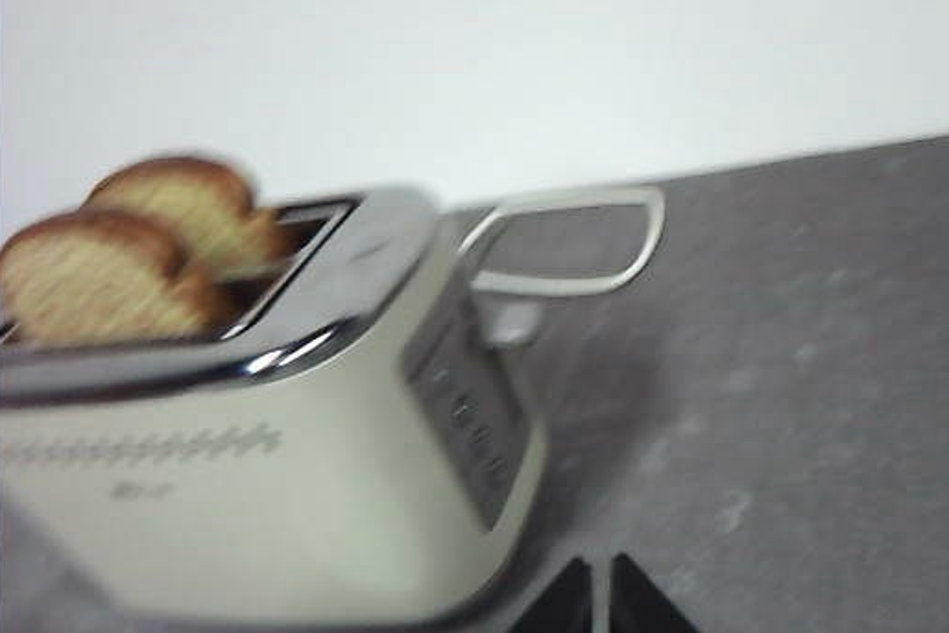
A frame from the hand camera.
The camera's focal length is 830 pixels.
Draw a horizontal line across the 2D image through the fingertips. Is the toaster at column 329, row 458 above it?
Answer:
yes
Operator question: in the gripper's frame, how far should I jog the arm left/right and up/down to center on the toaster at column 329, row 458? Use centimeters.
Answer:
10.8 cm to the left / 7.8 cm down
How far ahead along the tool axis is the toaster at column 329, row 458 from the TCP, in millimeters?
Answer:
197 mm
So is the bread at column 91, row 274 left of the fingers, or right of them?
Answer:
left
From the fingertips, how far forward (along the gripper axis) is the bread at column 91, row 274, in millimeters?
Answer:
242 mm
